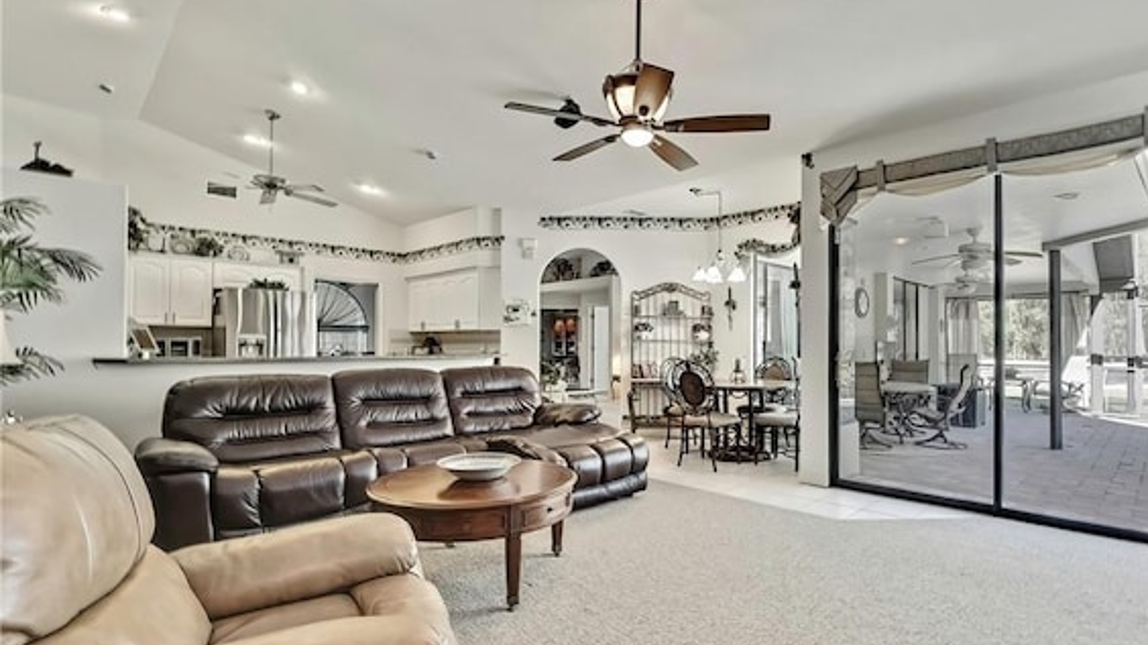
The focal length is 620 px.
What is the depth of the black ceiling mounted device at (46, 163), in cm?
489.8
